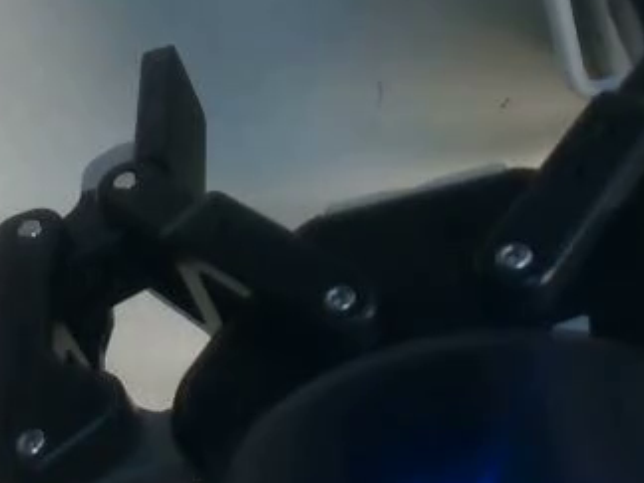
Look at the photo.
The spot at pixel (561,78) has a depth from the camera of 63 cm.
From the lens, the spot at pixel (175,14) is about 52 cm away.
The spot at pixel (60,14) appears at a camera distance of 49 cm.
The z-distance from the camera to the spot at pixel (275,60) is 55 cm.
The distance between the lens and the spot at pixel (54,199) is 51 cm.
